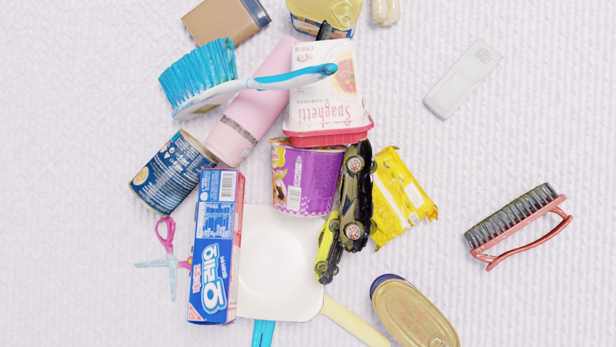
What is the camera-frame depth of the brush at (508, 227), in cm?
62.9
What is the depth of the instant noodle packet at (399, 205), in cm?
64.8
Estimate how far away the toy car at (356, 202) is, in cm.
59.8
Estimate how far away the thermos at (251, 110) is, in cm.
64.3
